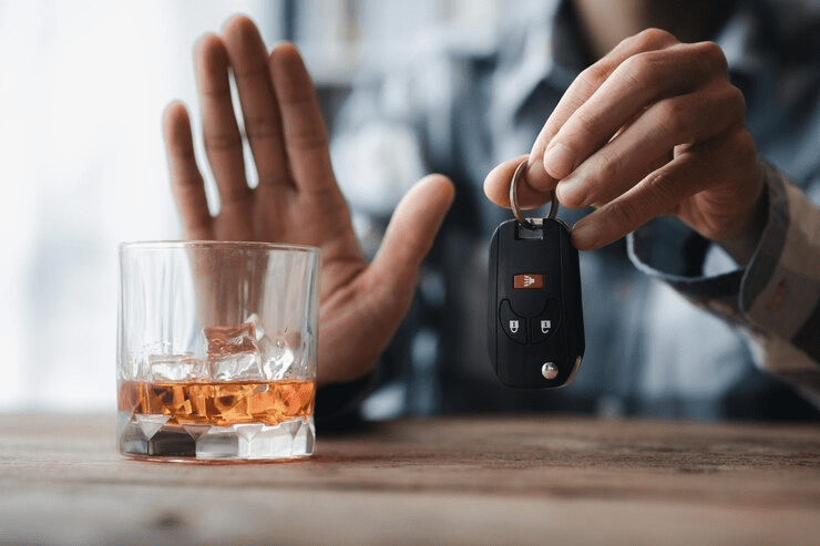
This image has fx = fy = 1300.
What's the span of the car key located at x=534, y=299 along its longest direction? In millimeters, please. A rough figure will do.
100mm
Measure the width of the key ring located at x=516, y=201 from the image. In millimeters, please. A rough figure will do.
26mm
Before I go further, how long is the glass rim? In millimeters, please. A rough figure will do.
81mm
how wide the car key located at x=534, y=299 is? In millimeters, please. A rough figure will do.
39mm
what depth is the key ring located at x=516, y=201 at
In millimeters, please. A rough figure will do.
589mm
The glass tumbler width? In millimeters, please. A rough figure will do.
81mm
